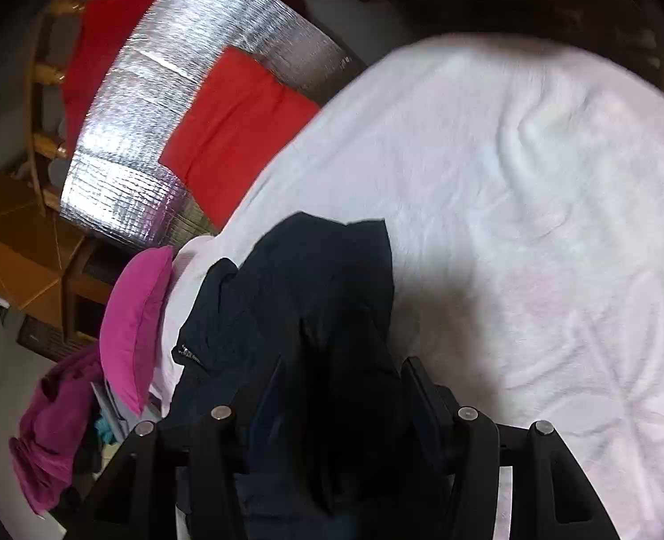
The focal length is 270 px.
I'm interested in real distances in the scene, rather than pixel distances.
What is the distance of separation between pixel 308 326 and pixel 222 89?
2.301 feet

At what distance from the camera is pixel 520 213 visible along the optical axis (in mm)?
143

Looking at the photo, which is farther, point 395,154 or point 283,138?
point 283,138

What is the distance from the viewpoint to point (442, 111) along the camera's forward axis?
0.758 feet

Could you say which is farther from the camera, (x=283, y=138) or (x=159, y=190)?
(x=159, y=190)

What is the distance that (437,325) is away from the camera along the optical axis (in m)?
0.160

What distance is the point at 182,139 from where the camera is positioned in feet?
2.091

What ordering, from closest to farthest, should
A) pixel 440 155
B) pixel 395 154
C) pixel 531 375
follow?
pixel 531 375
pixel 440 155
pixel 395 154

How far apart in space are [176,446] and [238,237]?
0.451 metres

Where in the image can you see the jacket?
(317, 287)

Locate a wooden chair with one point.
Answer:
[47,74]

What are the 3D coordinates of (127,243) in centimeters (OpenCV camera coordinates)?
(-79.5, -11.7, 84.2)

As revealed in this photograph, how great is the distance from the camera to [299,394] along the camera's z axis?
126 millimetres

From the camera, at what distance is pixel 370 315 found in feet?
0.509

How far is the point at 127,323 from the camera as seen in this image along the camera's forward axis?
0.458 meters

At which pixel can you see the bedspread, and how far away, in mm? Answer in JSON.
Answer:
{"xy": [535, 198], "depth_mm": 137}

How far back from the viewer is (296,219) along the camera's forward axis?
240 millimetres

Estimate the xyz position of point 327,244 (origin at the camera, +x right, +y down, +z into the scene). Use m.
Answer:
(-0.004, -0.019, 0.203)

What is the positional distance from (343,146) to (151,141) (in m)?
0.701

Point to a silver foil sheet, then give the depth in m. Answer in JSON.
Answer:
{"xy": [158, 109], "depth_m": 0.589}

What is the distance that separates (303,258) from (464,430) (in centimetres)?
16.7
